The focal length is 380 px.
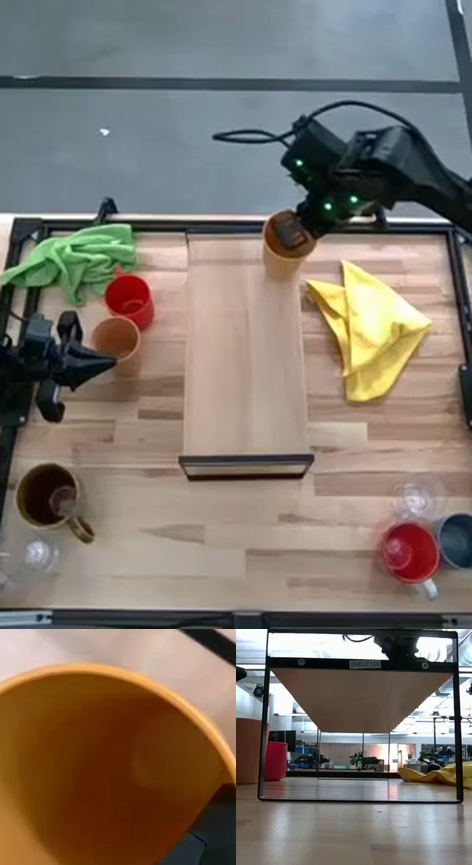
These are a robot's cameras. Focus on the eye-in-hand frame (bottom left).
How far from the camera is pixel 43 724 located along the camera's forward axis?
0.123m

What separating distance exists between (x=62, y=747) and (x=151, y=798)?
0.044 m

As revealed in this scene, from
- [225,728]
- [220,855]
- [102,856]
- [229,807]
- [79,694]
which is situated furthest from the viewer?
[225,728]

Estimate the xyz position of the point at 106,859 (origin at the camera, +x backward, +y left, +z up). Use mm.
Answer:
(-143, 3, -41)

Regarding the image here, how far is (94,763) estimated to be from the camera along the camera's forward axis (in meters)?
0.151

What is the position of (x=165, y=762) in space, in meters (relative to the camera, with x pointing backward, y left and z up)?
(-0.152, -0.019, -0.006)

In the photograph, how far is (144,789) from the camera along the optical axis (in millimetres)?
159

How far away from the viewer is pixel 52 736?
0.130 meters

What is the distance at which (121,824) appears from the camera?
153 millimetres

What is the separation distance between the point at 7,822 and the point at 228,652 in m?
0.132

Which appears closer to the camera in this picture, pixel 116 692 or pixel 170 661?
pixel 116 692

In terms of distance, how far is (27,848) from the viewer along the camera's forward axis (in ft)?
0.428

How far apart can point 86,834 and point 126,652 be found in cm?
12.9

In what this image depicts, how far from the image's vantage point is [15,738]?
0.120 meters

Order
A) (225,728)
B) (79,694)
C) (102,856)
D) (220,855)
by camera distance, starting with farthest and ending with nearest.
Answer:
1. (225,728)
2. (102,856)
3. (79,694)
4. (220,855)

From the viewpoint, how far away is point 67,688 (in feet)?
0.351

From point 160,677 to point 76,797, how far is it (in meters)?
0.110

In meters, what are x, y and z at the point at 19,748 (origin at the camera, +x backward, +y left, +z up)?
(-0.123, 0.029, 0.000)

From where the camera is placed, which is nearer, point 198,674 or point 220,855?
point 220,855

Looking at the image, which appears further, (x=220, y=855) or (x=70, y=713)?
(x=70, y=713)

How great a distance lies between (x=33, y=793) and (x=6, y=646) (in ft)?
0.515

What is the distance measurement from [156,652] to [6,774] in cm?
13.7

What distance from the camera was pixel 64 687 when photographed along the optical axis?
0.106 meters
